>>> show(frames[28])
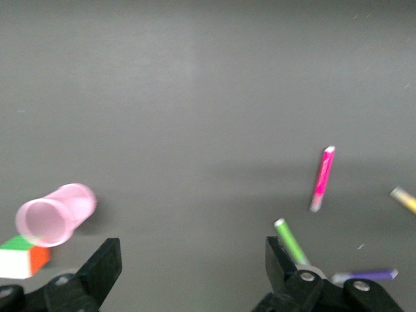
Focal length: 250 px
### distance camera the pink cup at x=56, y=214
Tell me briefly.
Around 0.495 meters.

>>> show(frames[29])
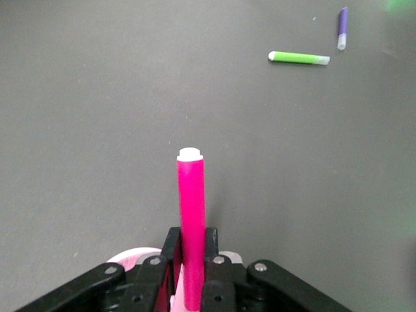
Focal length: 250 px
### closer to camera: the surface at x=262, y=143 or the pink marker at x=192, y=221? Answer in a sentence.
The pink marker at x=192, y=221 is closer to the camera.

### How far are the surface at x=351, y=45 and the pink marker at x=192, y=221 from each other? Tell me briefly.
Just about 0.593 meters.

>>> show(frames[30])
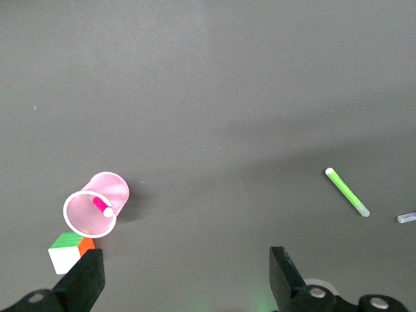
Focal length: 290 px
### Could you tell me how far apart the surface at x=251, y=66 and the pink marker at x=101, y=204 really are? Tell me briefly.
~0.359 meters

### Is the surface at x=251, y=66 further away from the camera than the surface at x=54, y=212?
no

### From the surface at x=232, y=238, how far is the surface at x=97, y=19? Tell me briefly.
~0.486 meters

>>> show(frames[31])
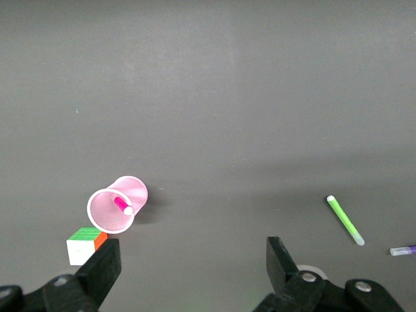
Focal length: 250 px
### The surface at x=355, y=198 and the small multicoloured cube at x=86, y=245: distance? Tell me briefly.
0.583 meters

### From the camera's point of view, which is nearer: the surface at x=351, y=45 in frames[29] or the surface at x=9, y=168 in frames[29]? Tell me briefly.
Should be the surface at x=9, y=168 in frames[29].

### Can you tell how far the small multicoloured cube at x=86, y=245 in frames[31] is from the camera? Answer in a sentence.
That's 0.539 meters.

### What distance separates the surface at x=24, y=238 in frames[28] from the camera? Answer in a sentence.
It's about 0.538 meters away.

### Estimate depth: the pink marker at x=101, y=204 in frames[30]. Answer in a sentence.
The camera is 0.505 meters from the pink marker at x=101, y=204 in frames[30].

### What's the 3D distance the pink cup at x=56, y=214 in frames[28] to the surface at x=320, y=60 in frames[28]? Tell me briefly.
Around 0.590 meters.

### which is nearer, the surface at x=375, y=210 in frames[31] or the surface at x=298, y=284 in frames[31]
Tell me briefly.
The surface at x=298, y=284 in frames[31], it seems.

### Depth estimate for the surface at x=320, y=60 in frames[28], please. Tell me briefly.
0.467 meters.

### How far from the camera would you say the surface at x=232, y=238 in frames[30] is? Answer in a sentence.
I'd say 0.601 meters.

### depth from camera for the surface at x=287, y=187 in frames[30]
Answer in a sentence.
Its depth is about 0.562 meters.

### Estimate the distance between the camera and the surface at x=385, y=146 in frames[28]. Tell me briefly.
About 0.499 meters.

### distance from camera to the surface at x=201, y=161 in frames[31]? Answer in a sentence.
I'd say 0.535 meters.

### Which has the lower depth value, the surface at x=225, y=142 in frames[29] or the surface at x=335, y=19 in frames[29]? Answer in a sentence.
The surface at x=225, y=142 in frames[29] is closer to the camera.

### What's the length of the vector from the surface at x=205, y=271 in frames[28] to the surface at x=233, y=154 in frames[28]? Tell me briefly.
Looks like 0.271 meters.

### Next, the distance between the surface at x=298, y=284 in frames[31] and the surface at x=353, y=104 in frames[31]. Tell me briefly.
Around 0.485 meters.

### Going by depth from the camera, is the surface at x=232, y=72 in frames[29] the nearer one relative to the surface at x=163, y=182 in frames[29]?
no

